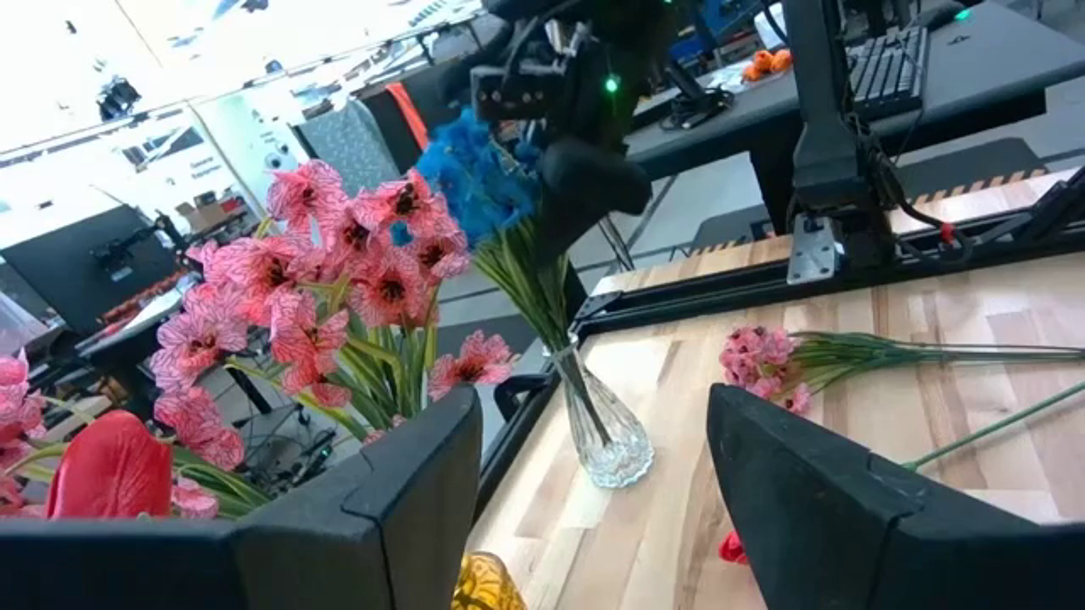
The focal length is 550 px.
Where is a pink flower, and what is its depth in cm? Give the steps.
Position in the image: (480, 366)
Opposite edges: (430, 372), (509, 350)
Apparent span = √((509 − 430)² + (372 − 350)²) = 82 px
True span ≈ 3.1 cm
Depth = focal length × true span / apparent span = 550 × 3.1 / 82 = 20.8 cm
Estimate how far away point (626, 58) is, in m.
0.34
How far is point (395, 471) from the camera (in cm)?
6.9
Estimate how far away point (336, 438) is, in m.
2.81
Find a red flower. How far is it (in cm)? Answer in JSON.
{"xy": [111, 480], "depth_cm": 15.6}
